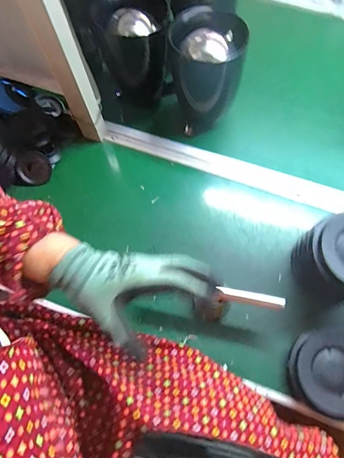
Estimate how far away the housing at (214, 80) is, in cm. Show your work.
Edge pixels: (200, 10), (200, 133)
Real size ≈ 23.1 cm
Apparent size = 133 - 10 = 123 px
Focal length ≈ 320 px
Distance = focal length · real size / apparent size = 320 · 23.1 / 123 = 60.1 cm
